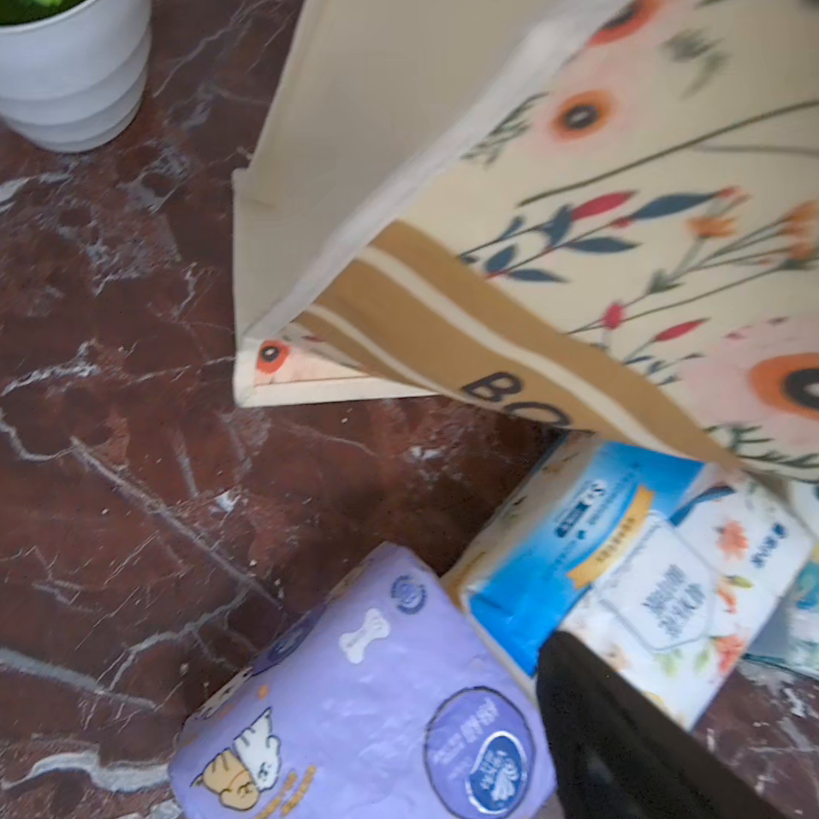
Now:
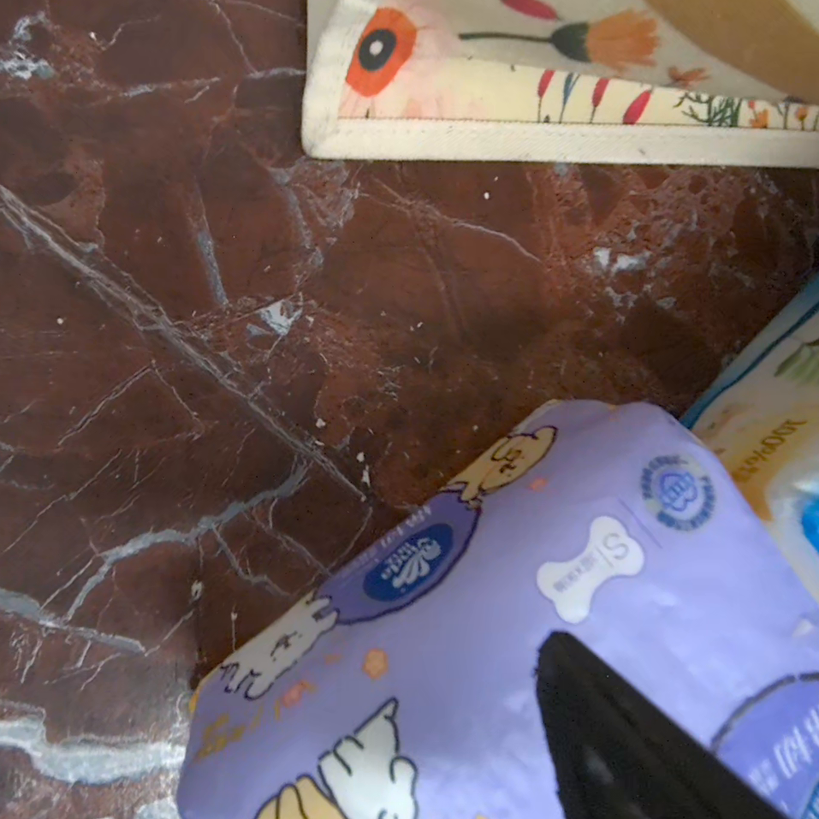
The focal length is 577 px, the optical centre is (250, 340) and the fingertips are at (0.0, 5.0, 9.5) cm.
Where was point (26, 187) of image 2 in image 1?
[86, 436]
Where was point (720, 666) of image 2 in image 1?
[430, 684]
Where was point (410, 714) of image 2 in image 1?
[277, 714]
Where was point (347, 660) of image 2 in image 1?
[251, 692]
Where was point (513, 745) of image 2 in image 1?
[326, 727]
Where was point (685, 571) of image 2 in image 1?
[411, 634]
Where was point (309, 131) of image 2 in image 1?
[238, 395]
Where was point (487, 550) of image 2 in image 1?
[319, 629]
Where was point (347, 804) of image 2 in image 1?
[246, 760]
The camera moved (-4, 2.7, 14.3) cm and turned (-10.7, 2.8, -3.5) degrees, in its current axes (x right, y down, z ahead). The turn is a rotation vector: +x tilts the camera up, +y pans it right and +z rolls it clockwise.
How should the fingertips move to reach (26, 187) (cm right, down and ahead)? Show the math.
Same point in image 1: (86, 436)
Lens distortion: small, but non-square pixels can throw off triangulation
Depth by eye ≈ 17.4 cm
Right of the camera ≈ -6.8 cm
Down from the camera ≈ -4.3 cm
From the fingertips = (right, down, depth) - fingertips = (-6.8, -4.3, 17.4) - (0.0, 5.0, 9.5) = (-6.8, -9.3, 7.9) cm
Between the fingers? no
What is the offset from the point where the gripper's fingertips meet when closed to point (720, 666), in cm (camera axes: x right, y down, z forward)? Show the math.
Same point in image 1: (430, 684)
Lens distortion: small
With the camera's turn undone = (430, 684) rotated by (10.7, -2.8, 3.5) degrees = (369, 556)
Parallax in x = 369 - 720 = -351 px
Pixels from centre = 369 - 250 = 119 px
Depth = (focal length · move right - pixels from centre · move ahead) / parallax = (577 · (-4) - 119 · 14.3) / (-351) = (-2308 - 1701.7) / (-351) = -4009.7 / (-351) = 11.4 cm
Right of the camera ≈ 9.3 cm
Down from the camera ≈ 6.1 cm
From the fingertips = (right, down, depth) - fingertips = (9.3, 6.1, 11.4) - (0.0, 5.0, 9.5) = (9.3, 1.1, 1.9) cm
Between the fingers? no
